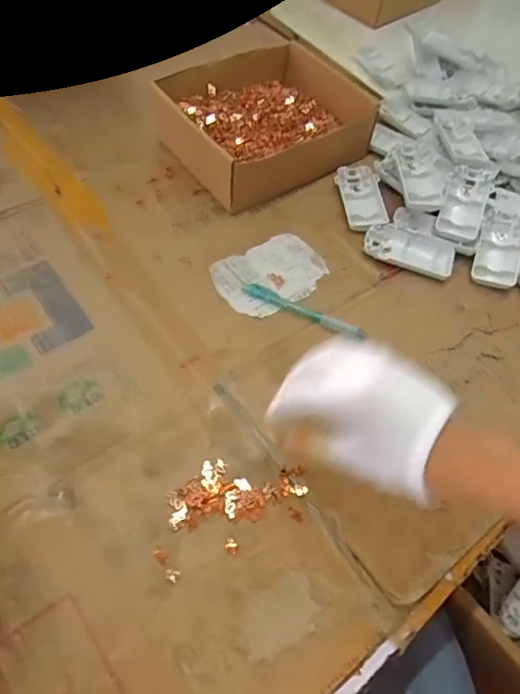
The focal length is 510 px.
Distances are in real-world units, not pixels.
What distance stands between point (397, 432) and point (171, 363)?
21.9 cm

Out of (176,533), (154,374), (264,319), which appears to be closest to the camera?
(176,533)

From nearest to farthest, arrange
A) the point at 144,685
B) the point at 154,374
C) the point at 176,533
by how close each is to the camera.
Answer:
the point at 144,685
the point at 176,533
the point at 154,374

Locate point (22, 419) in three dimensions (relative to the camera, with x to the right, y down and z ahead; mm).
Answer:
(-195, 59, 423)

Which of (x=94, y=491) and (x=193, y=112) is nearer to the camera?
(x=94, y=491)

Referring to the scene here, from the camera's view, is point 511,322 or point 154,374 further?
point 511,322

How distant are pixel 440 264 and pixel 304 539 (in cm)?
32.8

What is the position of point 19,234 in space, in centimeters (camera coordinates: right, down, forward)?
(-24.5, -11.4, 52.4)

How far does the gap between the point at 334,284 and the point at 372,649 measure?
1.064 ft

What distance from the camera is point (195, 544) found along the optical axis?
386mm

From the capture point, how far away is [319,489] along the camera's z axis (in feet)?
1.359

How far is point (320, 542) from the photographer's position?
1.297 ft

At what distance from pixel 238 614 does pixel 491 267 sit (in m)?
0.417

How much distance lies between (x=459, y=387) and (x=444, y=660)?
24.8 centimetres

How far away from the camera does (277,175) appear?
55.4 centimetres

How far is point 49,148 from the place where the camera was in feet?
1.987

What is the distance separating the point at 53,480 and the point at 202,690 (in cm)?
18.4

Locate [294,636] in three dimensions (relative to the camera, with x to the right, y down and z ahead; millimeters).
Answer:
(25, 204, 363)

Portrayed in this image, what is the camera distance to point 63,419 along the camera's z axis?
0.425 meters

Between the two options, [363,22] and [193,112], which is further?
[363,22]

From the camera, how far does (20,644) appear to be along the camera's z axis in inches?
13.68

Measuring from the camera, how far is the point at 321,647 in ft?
1.182

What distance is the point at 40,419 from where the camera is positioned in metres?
0.424
